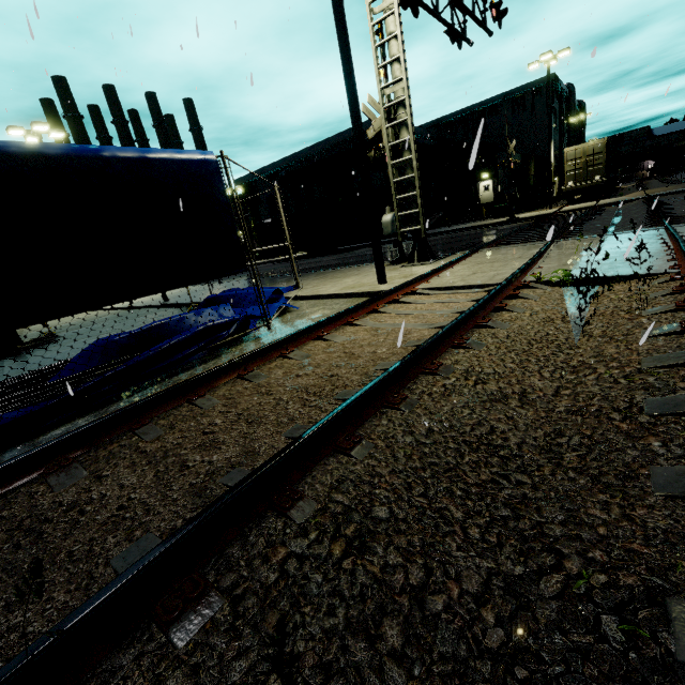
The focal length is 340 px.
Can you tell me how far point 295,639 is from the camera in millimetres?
1301

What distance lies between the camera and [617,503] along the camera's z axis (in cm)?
162

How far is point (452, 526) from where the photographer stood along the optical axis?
5.55 ft

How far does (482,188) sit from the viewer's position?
134ft

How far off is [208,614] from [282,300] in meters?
7.68

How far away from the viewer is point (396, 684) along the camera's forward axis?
1.16 meters

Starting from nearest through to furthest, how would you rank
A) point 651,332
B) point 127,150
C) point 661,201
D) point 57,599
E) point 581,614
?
1. point 581,614
2. point 57,599
3. point 651,332
4. point 127,150
5. point 661,201

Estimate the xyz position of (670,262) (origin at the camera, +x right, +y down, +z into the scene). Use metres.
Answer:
(5.05, -1.23, 5.27)

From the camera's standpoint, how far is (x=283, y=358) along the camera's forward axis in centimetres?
453

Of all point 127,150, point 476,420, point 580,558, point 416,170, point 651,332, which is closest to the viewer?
point 580,558

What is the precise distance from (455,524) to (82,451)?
10.1 feet

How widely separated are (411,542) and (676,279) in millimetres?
5183

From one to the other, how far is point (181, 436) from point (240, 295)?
7112 millimetres

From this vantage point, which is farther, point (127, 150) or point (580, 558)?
point (127, 150)

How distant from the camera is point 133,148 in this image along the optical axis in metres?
4.71

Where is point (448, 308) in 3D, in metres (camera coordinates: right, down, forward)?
(1.72, -0.54, 5.53)

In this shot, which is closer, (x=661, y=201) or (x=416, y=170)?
(x=416, y=170)

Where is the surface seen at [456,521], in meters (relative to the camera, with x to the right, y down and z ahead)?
(0.57, 0.90, 1.71)

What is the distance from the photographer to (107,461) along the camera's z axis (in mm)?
2801

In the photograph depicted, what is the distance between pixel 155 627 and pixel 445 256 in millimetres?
11702

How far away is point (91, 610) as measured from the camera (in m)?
1.31

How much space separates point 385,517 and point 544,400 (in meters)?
1.65

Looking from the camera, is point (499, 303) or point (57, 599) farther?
point (499, 303)
